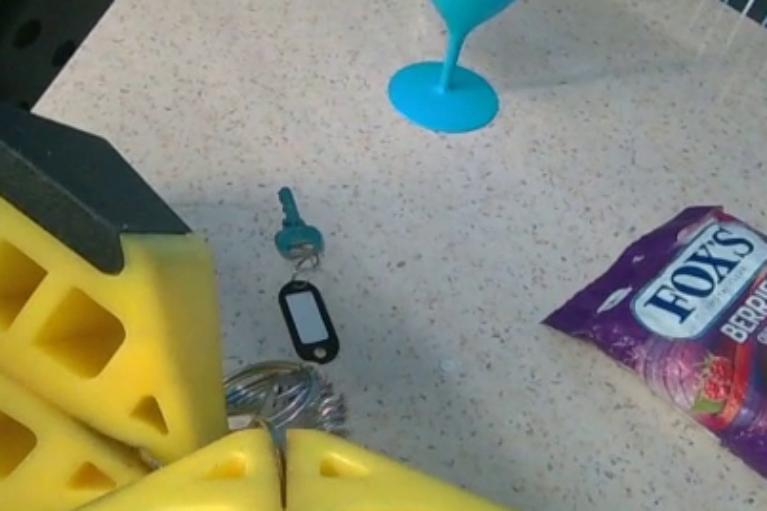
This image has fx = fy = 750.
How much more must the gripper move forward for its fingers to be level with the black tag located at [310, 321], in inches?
9.4
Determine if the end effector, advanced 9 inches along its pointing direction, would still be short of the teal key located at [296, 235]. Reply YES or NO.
YES
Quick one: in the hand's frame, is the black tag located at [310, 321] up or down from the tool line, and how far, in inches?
down: 6.0
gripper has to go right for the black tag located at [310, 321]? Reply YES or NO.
YES
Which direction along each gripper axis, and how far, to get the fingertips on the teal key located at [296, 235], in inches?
right: 0.3, then down: 5.2, then forward: 11.5
